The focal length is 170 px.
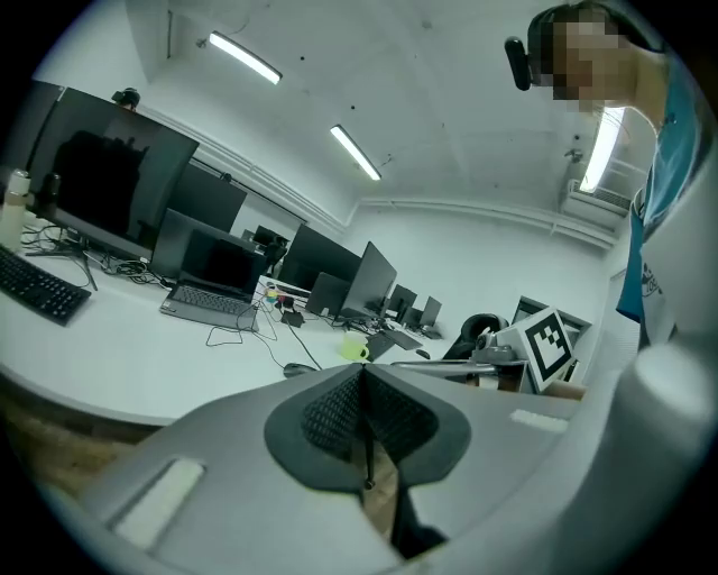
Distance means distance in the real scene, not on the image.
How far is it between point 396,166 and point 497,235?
2164 mm

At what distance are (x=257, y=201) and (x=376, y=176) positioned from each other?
2403 millimetres

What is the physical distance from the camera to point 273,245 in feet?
8.471

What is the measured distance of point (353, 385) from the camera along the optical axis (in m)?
0.092

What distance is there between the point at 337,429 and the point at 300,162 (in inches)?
150.30

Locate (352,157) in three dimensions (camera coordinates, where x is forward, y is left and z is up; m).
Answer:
(2.934, 0.181, 2.527)

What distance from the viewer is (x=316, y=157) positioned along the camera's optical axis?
2.924m

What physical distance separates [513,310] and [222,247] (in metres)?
2.980

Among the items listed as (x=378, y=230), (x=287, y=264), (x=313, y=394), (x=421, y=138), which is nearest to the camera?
(x=313, y=394)

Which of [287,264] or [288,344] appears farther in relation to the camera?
[287,264]

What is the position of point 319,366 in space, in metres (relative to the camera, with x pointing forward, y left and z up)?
(0.476, 0.130, -0.254)

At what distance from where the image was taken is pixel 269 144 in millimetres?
2272

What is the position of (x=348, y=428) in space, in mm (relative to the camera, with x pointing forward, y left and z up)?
(84, 8, -88)

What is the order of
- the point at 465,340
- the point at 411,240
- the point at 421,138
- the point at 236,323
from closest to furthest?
the point at 236,323
the point at 465,340
the point at 421,138
the point at 411,240

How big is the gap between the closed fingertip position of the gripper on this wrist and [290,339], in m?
0.550

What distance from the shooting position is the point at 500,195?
7.251ft

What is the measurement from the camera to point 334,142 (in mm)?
2639

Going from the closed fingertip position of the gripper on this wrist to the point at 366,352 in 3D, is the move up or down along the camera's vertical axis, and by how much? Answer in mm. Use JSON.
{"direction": "down", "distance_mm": 210}

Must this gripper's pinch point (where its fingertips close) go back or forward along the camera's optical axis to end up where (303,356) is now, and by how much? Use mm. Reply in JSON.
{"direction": "forward", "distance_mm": 397}

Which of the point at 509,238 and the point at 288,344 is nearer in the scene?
the point at 288,344

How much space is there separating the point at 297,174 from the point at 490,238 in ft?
11.874

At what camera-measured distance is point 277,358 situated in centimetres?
43.1

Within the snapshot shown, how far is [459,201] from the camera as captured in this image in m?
2.371

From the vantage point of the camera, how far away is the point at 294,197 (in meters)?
3.004

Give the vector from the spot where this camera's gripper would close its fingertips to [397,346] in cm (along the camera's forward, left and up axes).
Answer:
(92.8, -22.3, -35.4)

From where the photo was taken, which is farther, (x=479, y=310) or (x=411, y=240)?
(x=411, y=240)

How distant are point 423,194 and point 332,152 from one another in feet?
6.813
